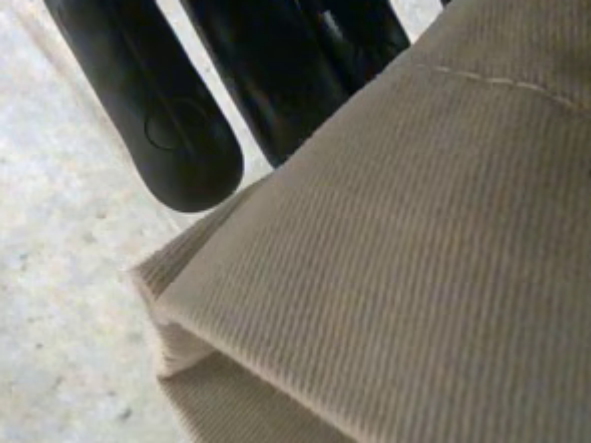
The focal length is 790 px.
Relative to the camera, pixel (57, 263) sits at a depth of 27.1 inches.
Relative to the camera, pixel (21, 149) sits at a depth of 28.4 inches.
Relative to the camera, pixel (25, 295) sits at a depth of 26.6 inches.
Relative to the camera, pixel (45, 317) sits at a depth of 26.4 inches.
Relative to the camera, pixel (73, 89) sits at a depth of 29.5 inches.
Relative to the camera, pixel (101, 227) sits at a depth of 27.7 inches.
